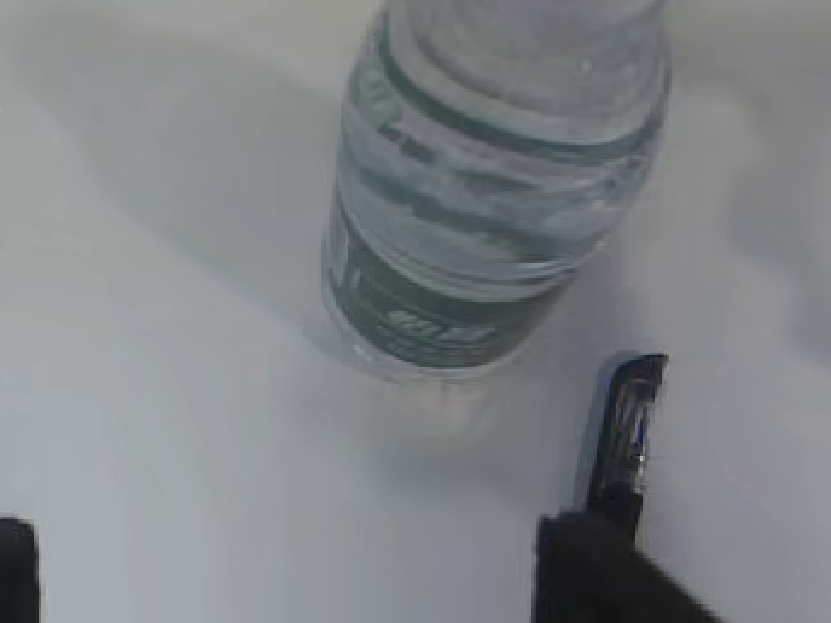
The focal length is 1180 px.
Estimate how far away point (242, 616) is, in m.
0.297
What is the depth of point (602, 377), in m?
0.319
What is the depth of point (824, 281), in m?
0.330
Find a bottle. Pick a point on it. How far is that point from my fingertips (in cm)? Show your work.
Where the fingertips would meet: at (287, 600), depth ≈ 12.0 cm
Bottle: at (513, 73), depth ≈ 18.4 cm
Forward = object depth - fingertip depth = 18.4 - 12.0 = 6.4 cm
Right of the fingertips ≈ 3.6 cm
Down from the fingertips ≈ -6.5 cm
Straight-line distance = √(forward² + right² + down²) = √(6.4² + 3.6² + (-6.5)²) = 9.8 cm
